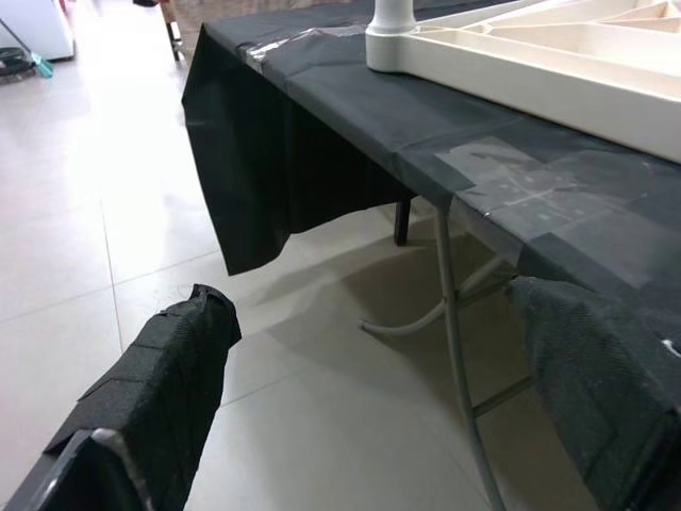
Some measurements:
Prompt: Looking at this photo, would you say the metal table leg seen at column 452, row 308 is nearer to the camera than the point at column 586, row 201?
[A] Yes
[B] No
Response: [B] No

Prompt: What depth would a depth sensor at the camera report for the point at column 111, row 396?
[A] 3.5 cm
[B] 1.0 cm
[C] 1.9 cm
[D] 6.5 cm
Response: [D] 6.5 cm

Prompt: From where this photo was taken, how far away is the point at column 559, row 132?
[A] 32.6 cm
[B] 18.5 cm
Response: [A] 32.6 cm

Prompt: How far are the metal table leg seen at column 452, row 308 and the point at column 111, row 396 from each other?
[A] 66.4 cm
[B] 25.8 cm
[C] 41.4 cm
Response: [A] 66.4 cm

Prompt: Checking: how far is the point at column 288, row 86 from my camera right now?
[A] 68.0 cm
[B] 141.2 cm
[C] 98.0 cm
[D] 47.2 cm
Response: [D] 47.2 cm

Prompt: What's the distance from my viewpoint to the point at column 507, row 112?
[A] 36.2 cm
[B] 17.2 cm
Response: [A] 36.2 cm

